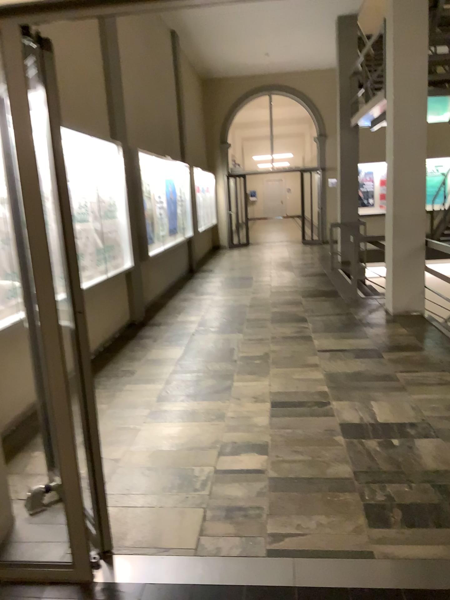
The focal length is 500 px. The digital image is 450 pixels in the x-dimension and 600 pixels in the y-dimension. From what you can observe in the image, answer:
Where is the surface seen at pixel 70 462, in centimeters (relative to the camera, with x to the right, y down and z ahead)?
(-60, 66, 195)

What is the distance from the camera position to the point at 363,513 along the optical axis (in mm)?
2299

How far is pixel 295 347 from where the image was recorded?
187 inches

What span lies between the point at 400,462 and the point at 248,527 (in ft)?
3.20

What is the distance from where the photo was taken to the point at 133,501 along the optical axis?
8.16 feet

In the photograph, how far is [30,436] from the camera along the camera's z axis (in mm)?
2014

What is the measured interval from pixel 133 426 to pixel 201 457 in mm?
656

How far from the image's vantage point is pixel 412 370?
4.04m

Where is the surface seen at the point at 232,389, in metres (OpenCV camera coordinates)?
(0.06, 0.75, 3.90)

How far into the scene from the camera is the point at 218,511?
2396mm

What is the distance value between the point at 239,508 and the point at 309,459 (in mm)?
580

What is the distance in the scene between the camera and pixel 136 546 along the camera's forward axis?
7.12 ft

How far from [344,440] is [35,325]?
1.99 m

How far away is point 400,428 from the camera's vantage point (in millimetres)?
3094

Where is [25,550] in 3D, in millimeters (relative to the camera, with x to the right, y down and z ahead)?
(-868, 1128, 2184)

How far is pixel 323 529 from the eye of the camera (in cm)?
220

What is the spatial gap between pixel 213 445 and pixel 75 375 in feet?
4.29
